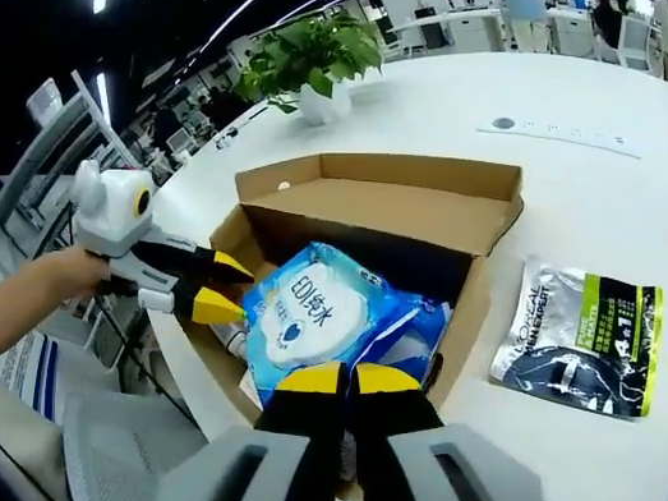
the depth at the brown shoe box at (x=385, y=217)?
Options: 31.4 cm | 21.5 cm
21.5 cm
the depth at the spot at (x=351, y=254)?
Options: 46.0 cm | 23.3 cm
23.3 cm
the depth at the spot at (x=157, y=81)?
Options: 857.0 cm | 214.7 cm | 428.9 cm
428.9 cm
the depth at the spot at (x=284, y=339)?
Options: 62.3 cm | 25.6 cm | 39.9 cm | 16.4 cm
16.4 cm
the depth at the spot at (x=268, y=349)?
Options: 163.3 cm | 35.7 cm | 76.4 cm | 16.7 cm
16.7 cm
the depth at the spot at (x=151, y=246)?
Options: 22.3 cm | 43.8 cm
22.3 cm
